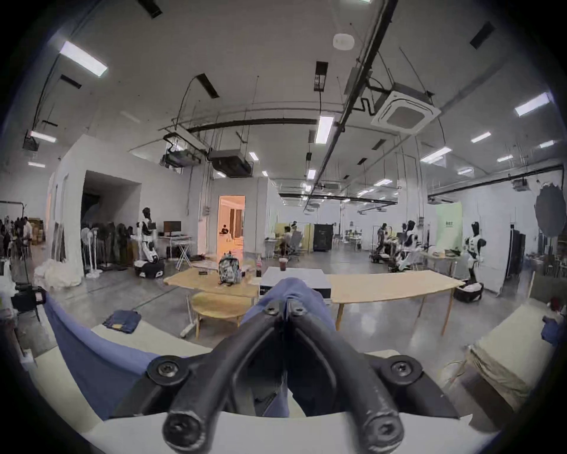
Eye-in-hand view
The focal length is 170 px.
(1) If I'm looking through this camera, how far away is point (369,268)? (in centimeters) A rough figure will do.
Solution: approx. 496 cm
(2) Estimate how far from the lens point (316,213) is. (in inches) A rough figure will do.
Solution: approx. 316 in
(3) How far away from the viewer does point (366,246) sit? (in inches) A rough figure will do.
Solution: approx. 285 in
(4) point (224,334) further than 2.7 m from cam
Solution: nope
